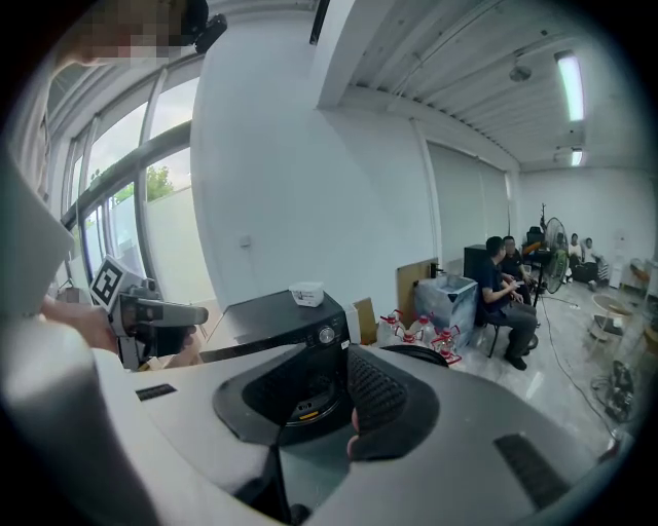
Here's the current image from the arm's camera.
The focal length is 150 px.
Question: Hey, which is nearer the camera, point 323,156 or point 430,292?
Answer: point 323,156

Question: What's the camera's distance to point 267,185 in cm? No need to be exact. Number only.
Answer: 115

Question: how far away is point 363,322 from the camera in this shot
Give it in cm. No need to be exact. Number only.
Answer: 150

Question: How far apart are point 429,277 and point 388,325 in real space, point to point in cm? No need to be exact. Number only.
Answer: 91

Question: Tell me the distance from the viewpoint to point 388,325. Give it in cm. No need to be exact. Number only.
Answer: 121

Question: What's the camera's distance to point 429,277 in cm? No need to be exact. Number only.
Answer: 167

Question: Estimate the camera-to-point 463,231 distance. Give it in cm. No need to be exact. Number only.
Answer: 201

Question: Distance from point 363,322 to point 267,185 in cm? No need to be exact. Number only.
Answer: 154

